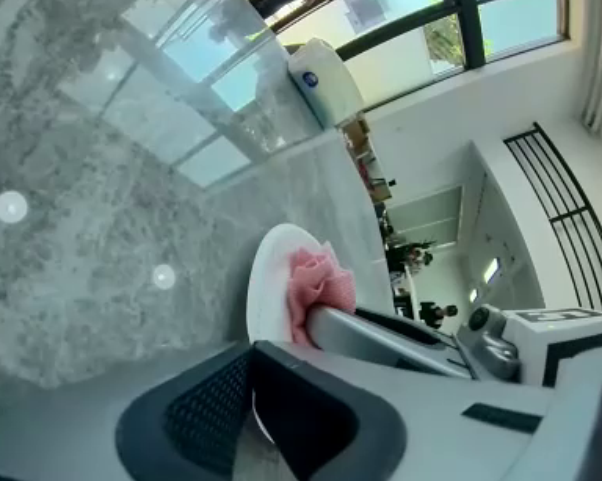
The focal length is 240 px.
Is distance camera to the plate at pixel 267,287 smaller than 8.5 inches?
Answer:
Yes
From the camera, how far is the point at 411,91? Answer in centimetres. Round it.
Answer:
The distance from the camera to the point at 411,91 is 302 centimetres.
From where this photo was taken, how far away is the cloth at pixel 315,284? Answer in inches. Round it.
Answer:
Looking through the camera, the cloth at pixel 315,284 is about 6 inches away.
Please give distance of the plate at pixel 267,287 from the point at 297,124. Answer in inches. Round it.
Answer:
The distance of the plate at pixel 267,287 from the point at 297,124 is about 9 inches.
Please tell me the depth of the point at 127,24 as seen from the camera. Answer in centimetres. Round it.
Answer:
The range from the camera to the point at 127,24 is 8 centimetres.
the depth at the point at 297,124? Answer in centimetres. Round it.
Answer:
The range from the camera to the point at 297,124 is 29 centimetres.
